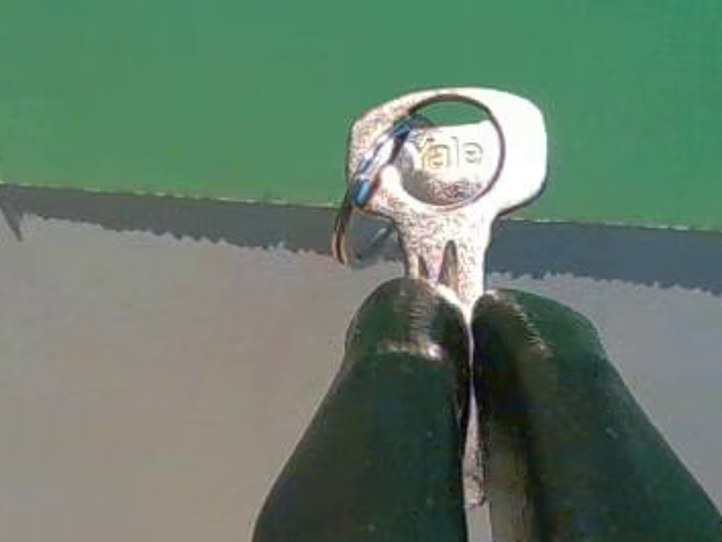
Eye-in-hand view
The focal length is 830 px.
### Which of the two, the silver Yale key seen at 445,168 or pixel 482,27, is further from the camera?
Pixel 482,27.

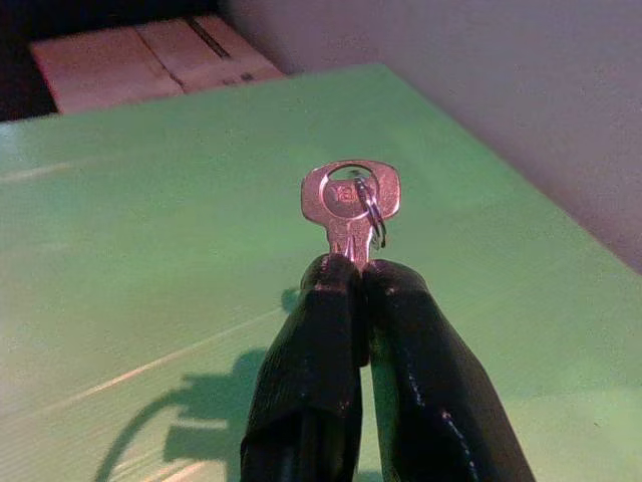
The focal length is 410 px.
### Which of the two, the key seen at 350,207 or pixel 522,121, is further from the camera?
Pixel 522,121.

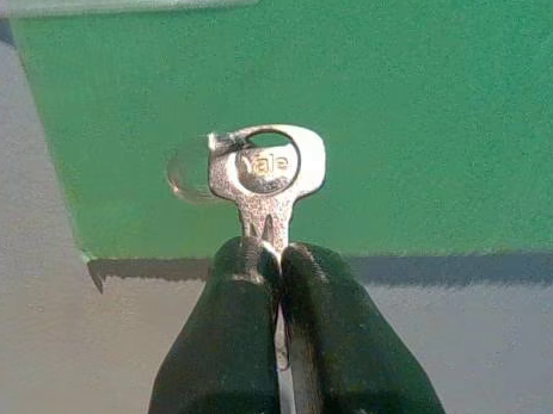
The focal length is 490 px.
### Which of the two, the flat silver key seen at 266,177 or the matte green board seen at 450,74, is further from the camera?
The matte green board.

